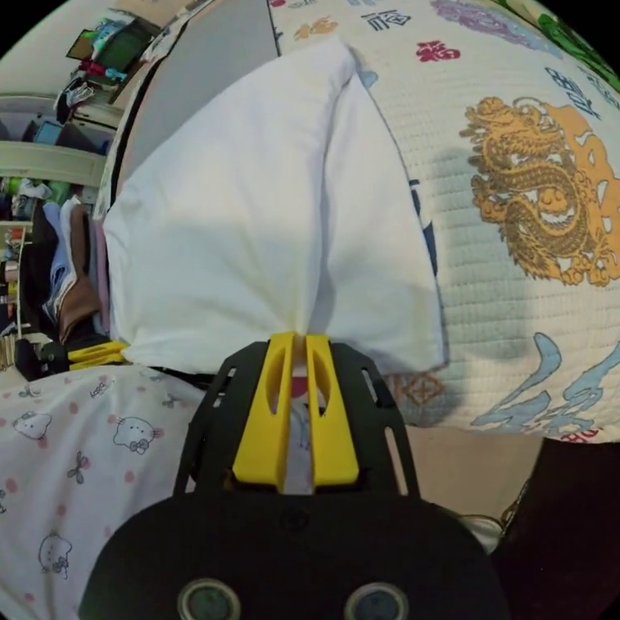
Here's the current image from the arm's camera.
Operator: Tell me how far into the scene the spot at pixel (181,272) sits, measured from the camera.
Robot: 277 millimetres from the camera.
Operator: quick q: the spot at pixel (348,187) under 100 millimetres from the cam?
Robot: no
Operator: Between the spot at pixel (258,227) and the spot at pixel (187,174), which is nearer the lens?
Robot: Should be the spot at pixel (258,227).
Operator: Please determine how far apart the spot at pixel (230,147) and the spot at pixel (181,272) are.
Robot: Looks like 174 millimetres.
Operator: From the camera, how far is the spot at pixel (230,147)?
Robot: The spot at pixel (230,147) sits about 247 millimetres away.
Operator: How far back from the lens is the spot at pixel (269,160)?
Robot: Roughly 224 millimetres from the viewpoint.
